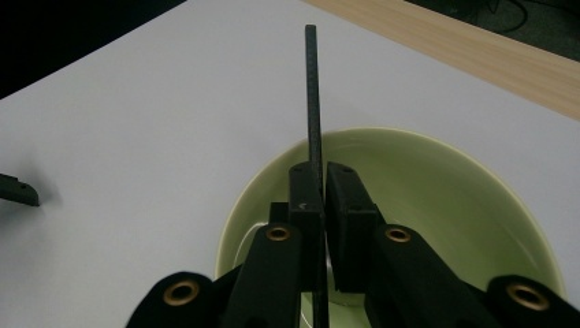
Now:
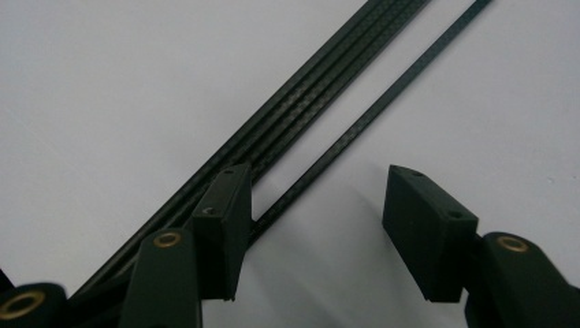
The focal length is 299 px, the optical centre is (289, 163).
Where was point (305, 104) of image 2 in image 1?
out of view
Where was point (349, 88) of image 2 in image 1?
out of view
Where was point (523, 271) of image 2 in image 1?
on the gripper
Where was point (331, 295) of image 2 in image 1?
out of view
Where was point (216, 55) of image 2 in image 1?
out of view
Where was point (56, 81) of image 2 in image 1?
out of view
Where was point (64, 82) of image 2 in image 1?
out of view
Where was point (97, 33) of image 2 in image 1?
out of view
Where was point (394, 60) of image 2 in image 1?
out of view
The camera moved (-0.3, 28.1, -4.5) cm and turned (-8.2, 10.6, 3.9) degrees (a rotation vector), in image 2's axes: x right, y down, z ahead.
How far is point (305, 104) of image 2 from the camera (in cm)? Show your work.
Same point in image 1: out of view, so can't triangulate
Estimated depth ≈ 12.9 cm
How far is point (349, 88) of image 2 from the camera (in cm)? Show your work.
Same point in image 1: out of view, so can't triangulate
Estimated depth ≈ 13.7 cm
